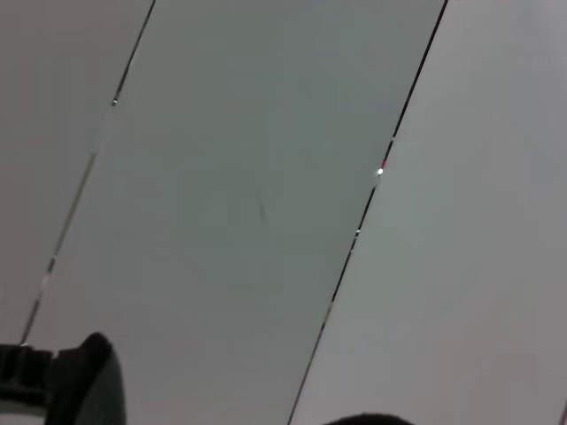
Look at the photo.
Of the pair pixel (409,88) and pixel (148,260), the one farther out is pixel (409,88).
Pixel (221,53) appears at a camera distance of 730 mm.
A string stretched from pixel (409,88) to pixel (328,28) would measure 163 mm.
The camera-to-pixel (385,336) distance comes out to 783 mm.
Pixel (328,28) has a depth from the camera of 785 mm.
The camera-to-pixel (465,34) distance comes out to 805 mm.
